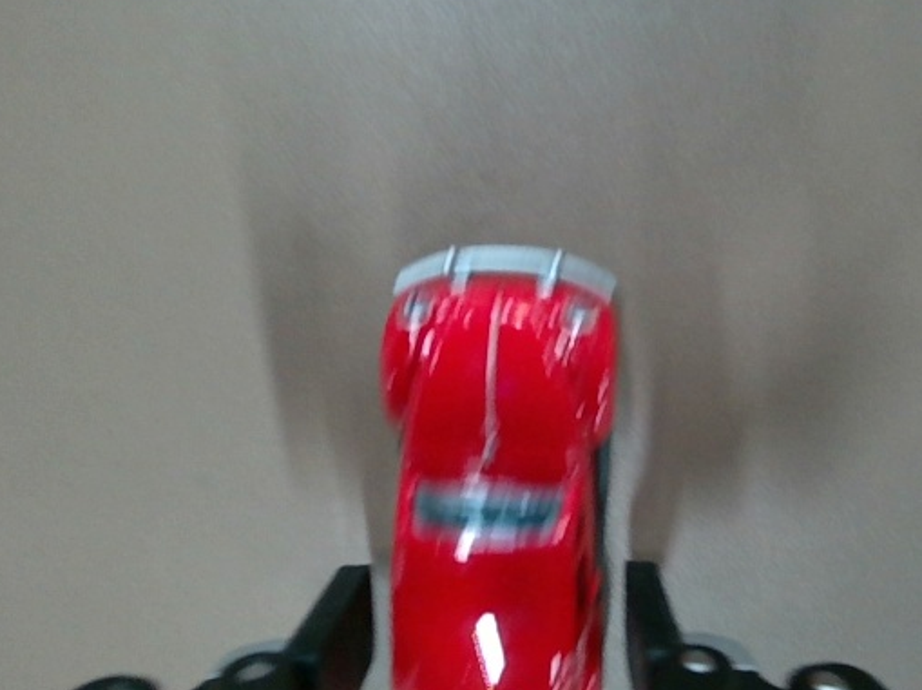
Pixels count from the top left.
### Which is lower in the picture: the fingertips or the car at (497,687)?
The car at (497,687) is lower in the picture.

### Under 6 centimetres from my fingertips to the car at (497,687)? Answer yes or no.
yes

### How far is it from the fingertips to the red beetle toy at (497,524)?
About 0.052 metres from the red beetle toy at (497,524).

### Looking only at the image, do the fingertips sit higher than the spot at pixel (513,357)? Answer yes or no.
No.

